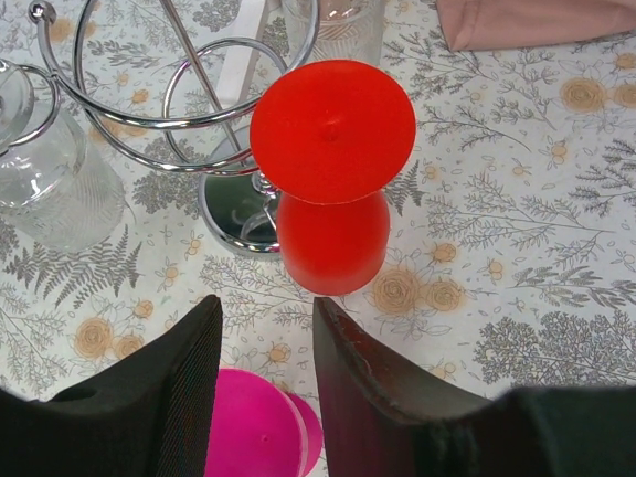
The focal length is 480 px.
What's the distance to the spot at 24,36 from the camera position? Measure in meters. 0.589 m.
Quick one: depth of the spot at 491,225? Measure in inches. 17.6 in.
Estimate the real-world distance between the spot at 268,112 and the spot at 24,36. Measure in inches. 21.7 in.
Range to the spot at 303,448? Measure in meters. 0.245 m.
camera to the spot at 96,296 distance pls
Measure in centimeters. 45.6 cm.
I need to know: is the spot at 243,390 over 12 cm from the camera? Yes.
